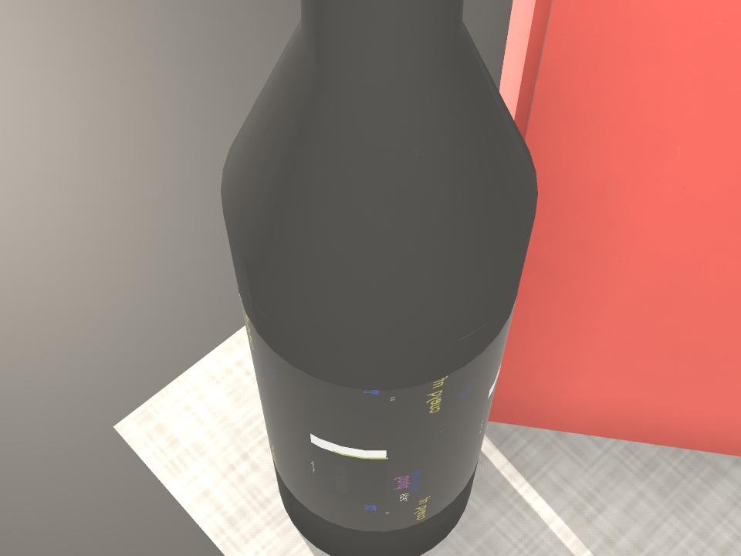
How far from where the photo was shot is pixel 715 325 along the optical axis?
337 mm

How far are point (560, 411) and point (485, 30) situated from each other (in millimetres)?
220

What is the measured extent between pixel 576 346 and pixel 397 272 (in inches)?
5.95

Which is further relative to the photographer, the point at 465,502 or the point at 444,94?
the point at 465,502

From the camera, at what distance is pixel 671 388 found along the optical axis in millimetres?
376

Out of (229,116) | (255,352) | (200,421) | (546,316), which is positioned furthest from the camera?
(229,116)

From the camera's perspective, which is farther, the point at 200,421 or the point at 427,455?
the point at 200,421

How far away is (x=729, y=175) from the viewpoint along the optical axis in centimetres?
27.4

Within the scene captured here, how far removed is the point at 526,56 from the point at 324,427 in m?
0.113

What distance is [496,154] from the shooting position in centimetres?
22.7

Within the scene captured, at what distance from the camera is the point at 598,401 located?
39.4 cm

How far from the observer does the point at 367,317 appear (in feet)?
0.767

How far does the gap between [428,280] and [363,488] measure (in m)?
0.114

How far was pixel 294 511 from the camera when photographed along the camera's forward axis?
1.256ft

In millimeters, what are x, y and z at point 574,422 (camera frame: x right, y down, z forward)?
(79, 56, 412)

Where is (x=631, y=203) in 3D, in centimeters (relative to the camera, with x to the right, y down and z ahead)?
(7.2, -2.0, 29.0)

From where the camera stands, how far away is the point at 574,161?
0.279m

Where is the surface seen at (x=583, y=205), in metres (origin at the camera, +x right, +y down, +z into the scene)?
(0.059, -0.020, 0.294)

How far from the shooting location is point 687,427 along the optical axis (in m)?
0.401

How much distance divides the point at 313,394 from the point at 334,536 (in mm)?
113

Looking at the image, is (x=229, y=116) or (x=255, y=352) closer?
(x=255, y=352)

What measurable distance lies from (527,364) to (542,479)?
0.192 feet

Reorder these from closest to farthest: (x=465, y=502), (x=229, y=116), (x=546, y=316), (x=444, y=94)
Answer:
(x=444, y=94)
(x=546, y=316)
(x=465, y=502)
(x=229, y=116)
